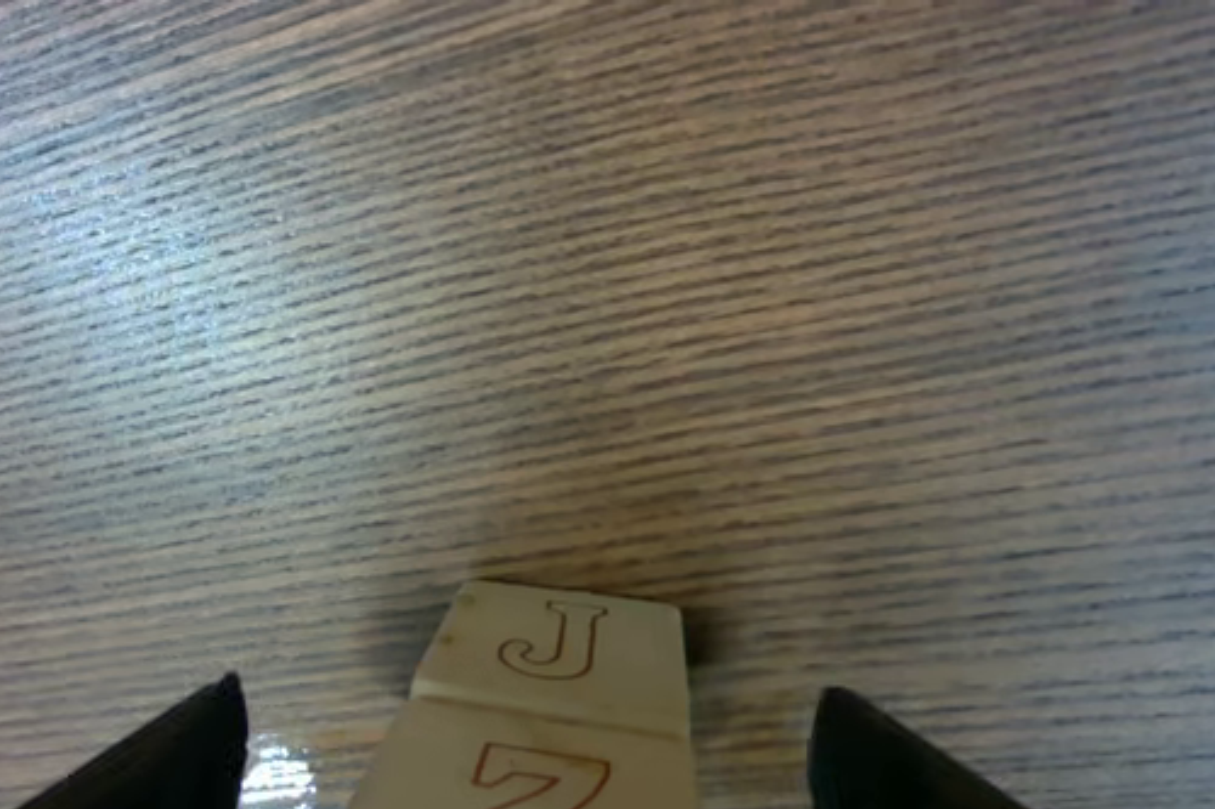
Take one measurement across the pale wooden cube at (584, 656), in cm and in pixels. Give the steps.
Actual size ≈ 3.0 cm
Edges: (437, 634), (684, 672)
Size in the image = √((684 − 437)² + (672 − 634)²) = 250 px
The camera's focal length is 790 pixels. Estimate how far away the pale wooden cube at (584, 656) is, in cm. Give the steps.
Depth = focal length × actual size ÷ size in the image = 790 × 3.0 ÷ 250 = 9.5 cm
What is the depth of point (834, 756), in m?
0.087
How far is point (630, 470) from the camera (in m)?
0.107
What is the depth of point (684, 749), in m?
0.082
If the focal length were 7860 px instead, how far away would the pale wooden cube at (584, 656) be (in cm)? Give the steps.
Depth = focal length × actual size ÷ size in the image = 7860 × 3.0 ÷ 250 = 94.3 cm
